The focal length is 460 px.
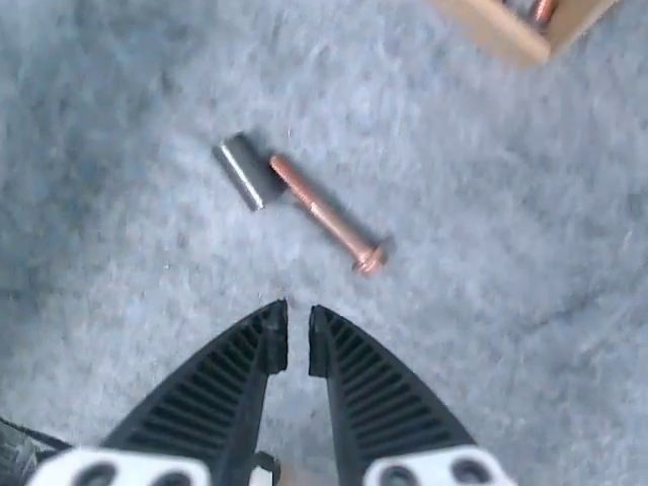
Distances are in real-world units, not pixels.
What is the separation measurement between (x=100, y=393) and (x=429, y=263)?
0.189 m

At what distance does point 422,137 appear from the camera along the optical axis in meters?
0.218

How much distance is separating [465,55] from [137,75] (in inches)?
5.93

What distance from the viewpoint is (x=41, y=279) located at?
23.2 cm

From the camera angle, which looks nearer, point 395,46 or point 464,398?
point 395,46

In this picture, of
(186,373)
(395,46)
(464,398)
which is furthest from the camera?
(464,398)

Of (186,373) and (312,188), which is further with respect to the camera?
(312,188)

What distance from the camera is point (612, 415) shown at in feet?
0.834

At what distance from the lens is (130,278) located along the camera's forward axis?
232mm

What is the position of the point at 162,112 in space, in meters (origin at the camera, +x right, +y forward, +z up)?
(-0.080, 0.214, 0.061)

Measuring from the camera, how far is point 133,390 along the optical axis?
0.810 ft

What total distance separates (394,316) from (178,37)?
0.169 metres

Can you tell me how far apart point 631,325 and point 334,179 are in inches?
6.87

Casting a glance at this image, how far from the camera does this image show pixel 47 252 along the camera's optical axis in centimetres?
22.9

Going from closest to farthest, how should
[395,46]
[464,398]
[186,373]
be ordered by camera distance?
[186,373] → [395,46] → [464,398]

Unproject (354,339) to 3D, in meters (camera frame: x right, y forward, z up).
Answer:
(0.005, 0.116, -0.025)

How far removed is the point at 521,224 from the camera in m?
0.229

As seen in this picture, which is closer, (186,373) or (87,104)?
(186,373)

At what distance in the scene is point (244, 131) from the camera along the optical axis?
8.52 inches

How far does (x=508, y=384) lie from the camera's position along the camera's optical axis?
0.249 m

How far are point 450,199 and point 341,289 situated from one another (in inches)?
2.78

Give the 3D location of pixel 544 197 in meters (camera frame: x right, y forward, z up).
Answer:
(0.104, 0.226, 0.023)

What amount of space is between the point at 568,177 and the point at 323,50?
133 mm
